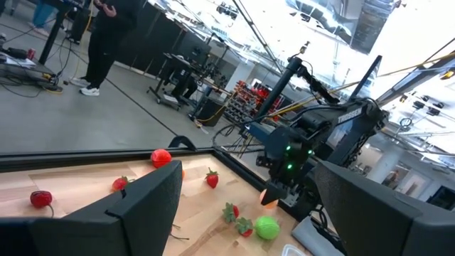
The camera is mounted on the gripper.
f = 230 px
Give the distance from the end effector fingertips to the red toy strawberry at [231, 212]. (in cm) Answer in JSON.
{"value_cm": 42.0}
